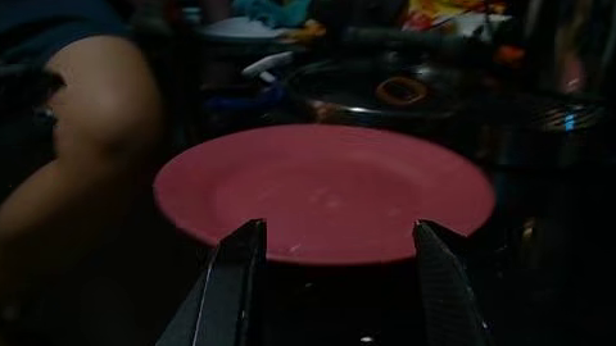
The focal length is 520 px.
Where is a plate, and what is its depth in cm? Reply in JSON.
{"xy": [340, 192], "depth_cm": 35.3}
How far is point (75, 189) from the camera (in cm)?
57.5
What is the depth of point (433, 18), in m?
0.775
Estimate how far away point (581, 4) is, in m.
0.435
